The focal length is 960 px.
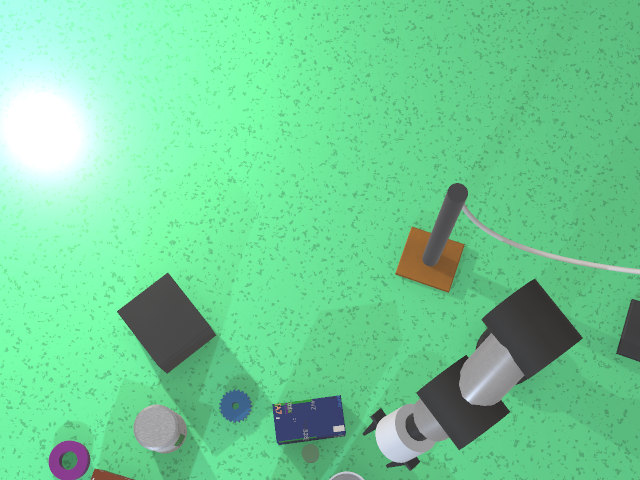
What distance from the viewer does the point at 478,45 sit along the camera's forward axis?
1880 mm

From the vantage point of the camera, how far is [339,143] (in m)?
1.828

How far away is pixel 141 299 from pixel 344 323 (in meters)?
0.364

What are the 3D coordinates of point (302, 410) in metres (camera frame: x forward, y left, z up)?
(1.617, 0.029, -0.287)

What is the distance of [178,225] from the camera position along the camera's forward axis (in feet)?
5.863

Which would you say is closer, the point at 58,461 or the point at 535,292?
the point at 535,292

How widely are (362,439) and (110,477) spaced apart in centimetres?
43.3

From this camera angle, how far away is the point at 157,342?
163.8 centimetres

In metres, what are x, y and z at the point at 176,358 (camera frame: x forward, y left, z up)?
(1.666, 0.249, -0.205)

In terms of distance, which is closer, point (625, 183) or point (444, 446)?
point (444, 446)

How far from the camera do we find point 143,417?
1.585m

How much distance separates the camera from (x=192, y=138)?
1833 millimetres

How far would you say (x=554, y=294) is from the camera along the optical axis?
5.731 ft

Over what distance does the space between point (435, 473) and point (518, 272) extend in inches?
15.47

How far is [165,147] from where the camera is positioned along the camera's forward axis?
5.998 ft

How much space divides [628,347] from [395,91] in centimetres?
64.2
